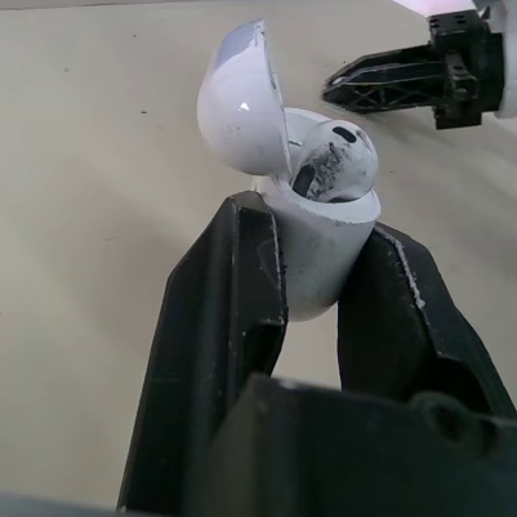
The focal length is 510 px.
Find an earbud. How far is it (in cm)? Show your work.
Position in the image: (335, 169)
Edges: (300, 151), (375, 176)
Size in the image = sqrt((375 - 300)^2 + (176 - 151)^2) = 79 px
True size: about 1.3 cm
Depth = focal length * true size / size in the image = 510 * 1.3 / 79 = 8.4 cm
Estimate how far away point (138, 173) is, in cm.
20.1
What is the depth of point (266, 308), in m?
0.063
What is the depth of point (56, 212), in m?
0.172
